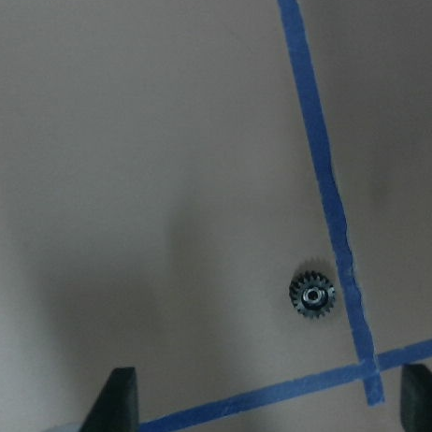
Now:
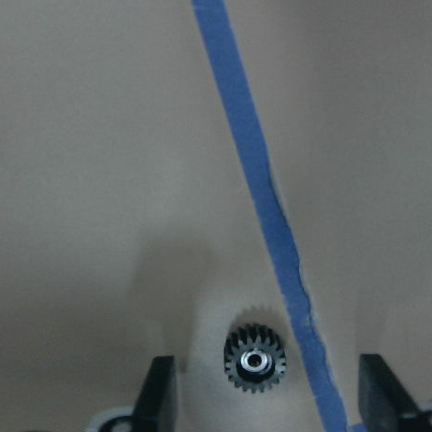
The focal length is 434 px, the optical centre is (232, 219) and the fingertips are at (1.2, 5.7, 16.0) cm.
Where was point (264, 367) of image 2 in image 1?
[319, 300]
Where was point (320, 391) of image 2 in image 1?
[356, 325]
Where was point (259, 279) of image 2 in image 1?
[317, 238]
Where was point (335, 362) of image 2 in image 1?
[368, 303]
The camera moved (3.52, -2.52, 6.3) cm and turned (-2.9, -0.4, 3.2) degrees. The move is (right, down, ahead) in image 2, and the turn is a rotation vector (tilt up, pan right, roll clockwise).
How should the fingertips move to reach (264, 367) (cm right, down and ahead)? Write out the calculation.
Match in image 1: (319, 300)
Lens distortion: small
Corrected for the turn = (319, 300) rotated by (2.9, 0.4, -3.2) degrees = (325, 273)
Disparity in y = 273 - 367 = -94 px
Pixels from centre = 273 - 219 = 54 px
Depth = (focal length * move down - pixels from centre * move ahead) / disparity = (434 * (-2.52) - 54 * 6.3) / (-94) = (-1093.68 - 340.2) / (-94) = -1433.88 / (-94) = 15.3 cm
Right of the camera = (x - centre x) * depth / focal length = (264 - 232) * 15.3 / 434 = 1.1 cm
Down from the camera = (y - centre y) * depth / focal length = (367 - 219) * 15.3 / 434 = 5.2 cm
Offset = (right, down, depth) - fingertips = (1.1, 5.2, 15.3) - (1.2, 5.7, 16.0) = (-0.1, -0.5, -0.7) cm
Between the fingers? yes
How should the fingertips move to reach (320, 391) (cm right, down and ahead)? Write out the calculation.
Match in image 1: (356, 325)
Lens distortion: small
Corrected for the turn = (356, 325) rotated by (2.9, 0.4, -3.2) degrees = (363, 295)
Disparity in y = 295 - 391 = -96 px
Pixels from centre = 295 - 219 = 76 px
Depth = (focal length * move down - pixels from centre * move ahead) / disparity = (434 * (-2.52) - 76 * 6.3) / (-96) = (-1093.68 - 478.8) / (-96) = -1572.48 / (-96) = 16.4 cm
Right of the camera = (x - centre x) * depth / focal length = (320 - 232) * 16.4 / 434 = 3.3 cm
Down from the camera = (y - centre y) * depth / focal length = (391 - 219) * 16.4 / 434 = 6.5 cm
Offset = (right, down, depth) - fingertips = (3.3, 6.5, 16.4) - (1.2, 5.7, 16.0) = (2.1, 0.8, 0.4) cm
Between the fingers? maybe
